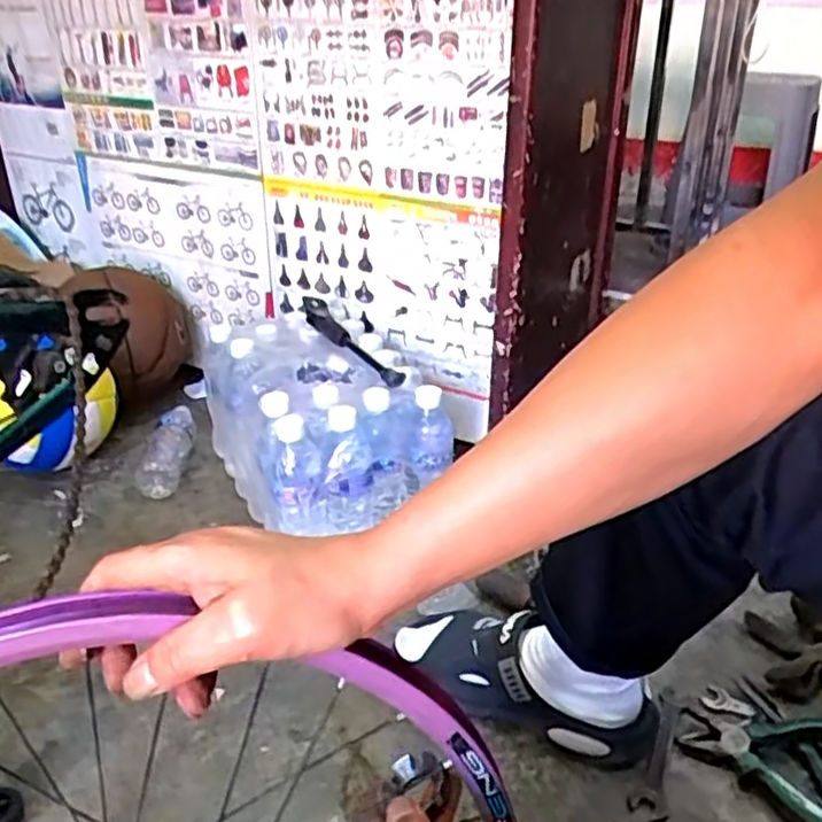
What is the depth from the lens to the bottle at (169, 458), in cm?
118.8
